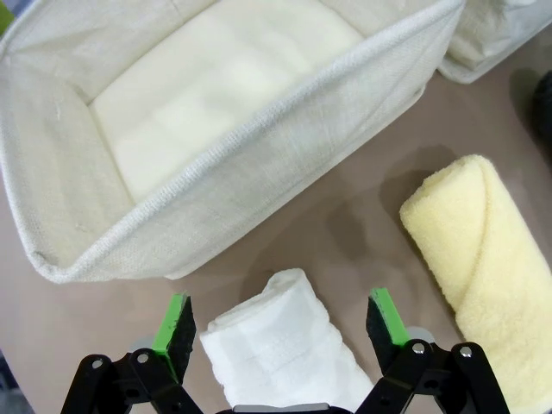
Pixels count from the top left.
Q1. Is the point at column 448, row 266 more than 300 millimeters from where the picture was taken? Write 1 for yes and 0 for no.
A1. 0

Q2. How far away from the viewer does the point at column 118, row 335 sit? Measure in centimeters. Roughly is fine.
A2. The distance from the camera to the point at column 118, row 335 is 25 centimeters.

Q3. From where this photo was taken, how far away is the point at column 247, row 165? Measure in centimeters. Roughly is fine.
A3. From the viewpoint of this photo, the point at column 247, row 165 is 14 centimeters away.

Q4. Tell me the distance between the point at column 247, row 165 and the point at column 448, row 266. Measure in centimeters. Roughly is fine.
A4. From the point at column 247, row 165 to the point at column 448, row 266 it is 14 centimeters.

